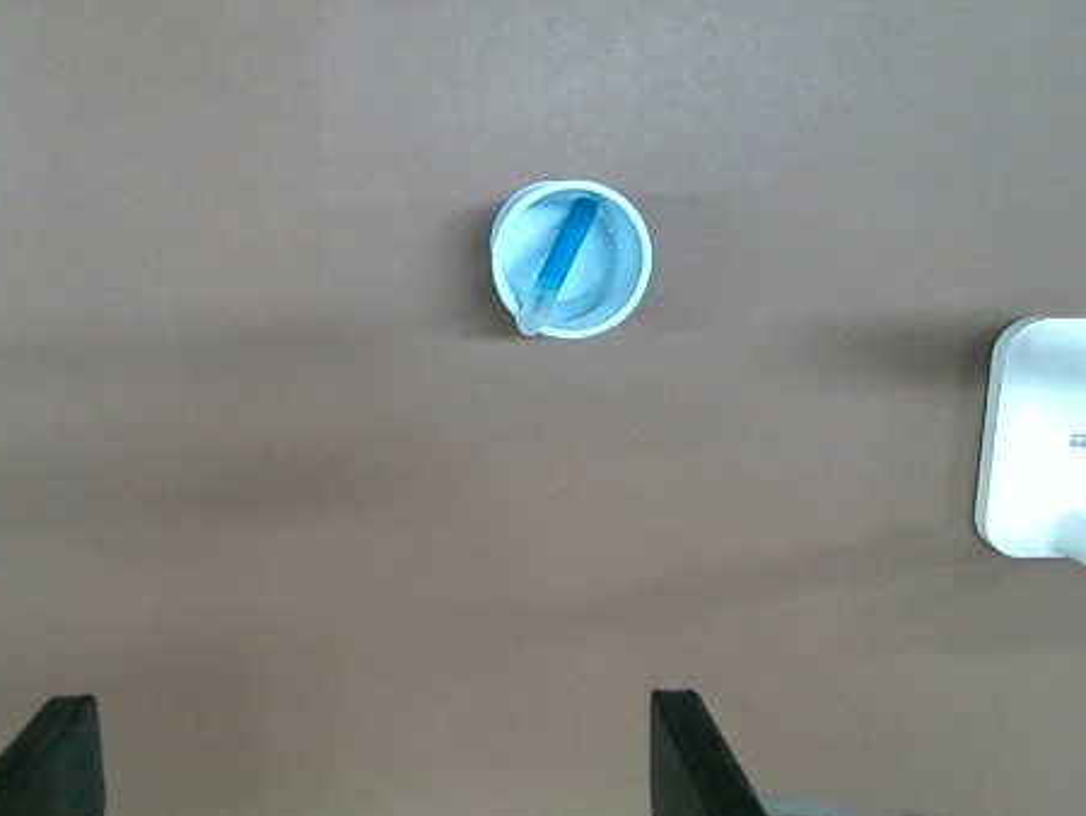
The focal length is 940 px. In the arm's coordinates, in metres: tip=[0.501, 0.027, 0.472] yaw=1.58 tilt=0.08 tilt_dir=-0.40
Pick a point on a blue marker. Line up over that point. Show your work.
Blue marker: at (536, 305)
Going straight down, the gripper lands at: (437, 322)
Error right in the image: about 0.058 m
Error up in the image: about 0.024 m
Image right, in the arm's axes = (cos(yaw), sin(yaw)) = (cos(1.58), sin(1.58)) = (-0.009, 1.000)
Image up, in the arm's axes = (-sin(yaw), cos(yaw)) = (-1.000, -0.009)
Move = error right * image right + error up * image up = 0.058 * (-0.009, 1.000) + 0.024 * (-1.000, -0.009) = (-0.025, 0.058) m
Goal = tip + move = (0.501, 0.027) + (-0.025, 0.058) = (0.476, 0.085) m
Length of the move = sqrt((-0.025)^2 + 0.058^2) = 0.063 m
Lined up to begin with (within 0.02 m)? 0.063 >= 0.02, so no
